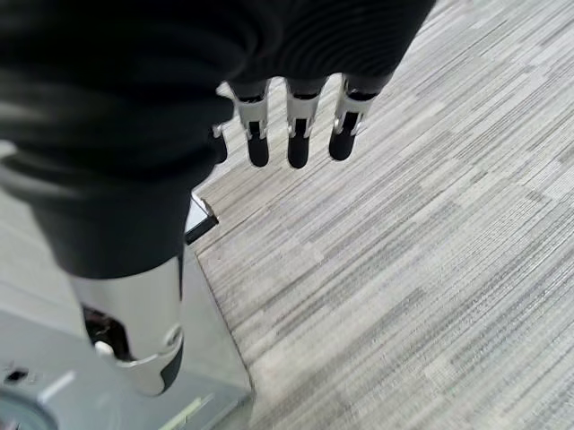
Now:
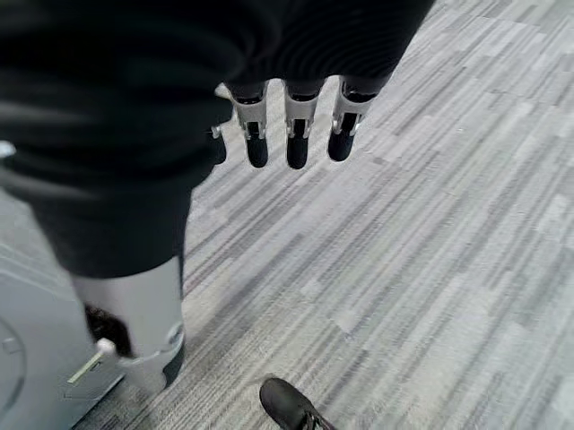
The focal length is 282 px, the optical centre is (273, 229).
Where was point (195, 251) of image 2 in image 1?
[287, 291]
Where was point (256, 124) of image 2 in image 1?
on the gripper
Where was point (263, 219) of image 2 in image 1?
[369, 261]
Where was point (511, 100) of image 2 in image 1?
out of view
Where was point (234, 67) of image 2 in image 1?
on the gripper
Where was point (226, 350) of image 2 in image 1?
[322, 428]
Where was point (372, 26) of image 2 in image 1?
on the gripper
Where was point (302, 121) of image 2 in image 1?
on the gripper
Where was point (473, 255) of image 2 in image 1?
out of view
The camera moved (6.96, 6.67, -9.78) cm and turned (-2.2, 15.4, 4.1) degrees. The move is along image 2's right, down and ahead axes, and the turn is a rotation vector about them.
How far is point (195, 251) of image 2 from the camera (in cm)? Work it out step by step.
Match in image 1: (287, 291)
Lens distortion: small
With the camera's turn undone = (287, 291) rotated by (2.2, -15.4, -4.1) degrees = (215, 282)
Shift in y = 282 - 251 = 31 px
Pixels from centre = 282 - 229 = 53 px
Depth = (focal length × move down - pixels from centre × move ahead) / shift = (282 × 6.67 - 53 × (-9.78)) / 31 = (1880.94 - (-518.34)) / 31 = 2399.28 / 31 = 77.4 cm
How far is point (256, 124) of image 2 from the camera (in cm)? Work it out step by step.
Match in image 1: it moves with the camera, so can't triangulate
Estimated depth ≈ 14.0 cm
